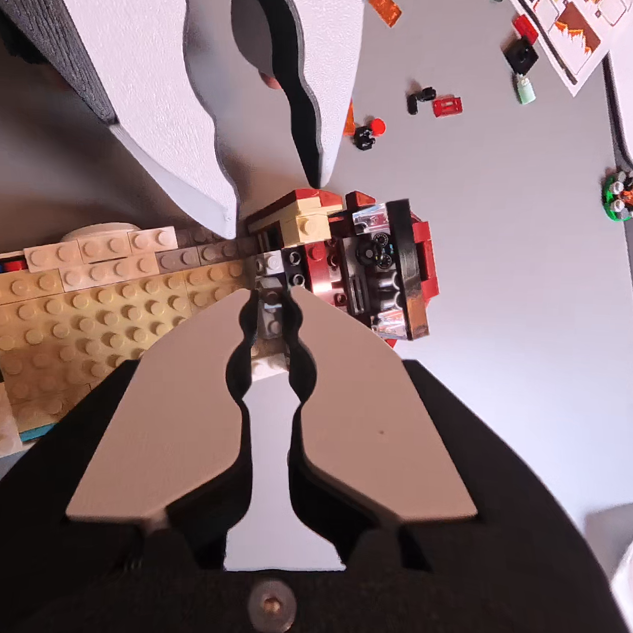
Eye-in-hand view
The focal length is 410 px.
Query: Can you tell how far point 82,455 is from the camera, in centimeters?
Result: 6.8 centimetres.
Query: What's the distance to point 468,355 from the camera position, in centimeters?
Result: 24.5 centimetres.
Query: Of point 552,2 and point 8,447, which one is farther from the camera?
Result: Point 552,2.
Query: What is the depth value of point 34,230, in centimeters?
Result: 14.0 centimetres.
